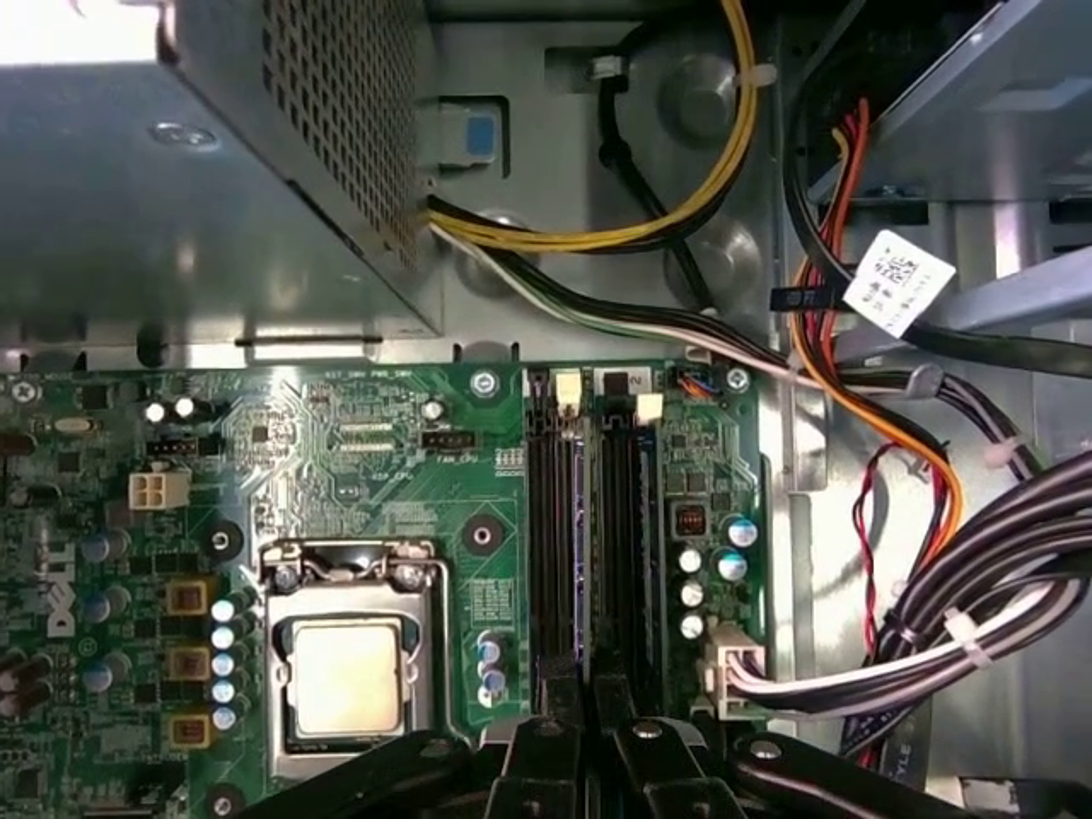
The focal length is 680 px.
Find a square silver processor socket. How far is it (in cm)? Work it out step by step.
Pixel: (343, 691)
Edges: (343, 620), (346, 740)
Apparent span = √((346 - 343)² + (740 - 620)²) = 120 px
True span ≈ 3.3 cm
Depth = focal length × true span / apparent span = 680 × 3.3 / 120 = 18.7 cm
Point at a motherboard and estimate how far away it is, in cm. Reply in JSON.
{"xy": [275, 570], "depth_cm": 18.9}
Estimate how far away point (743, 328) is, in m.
0.203
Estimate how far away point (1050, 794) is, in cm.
15.2
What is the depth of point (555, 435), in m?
0.187
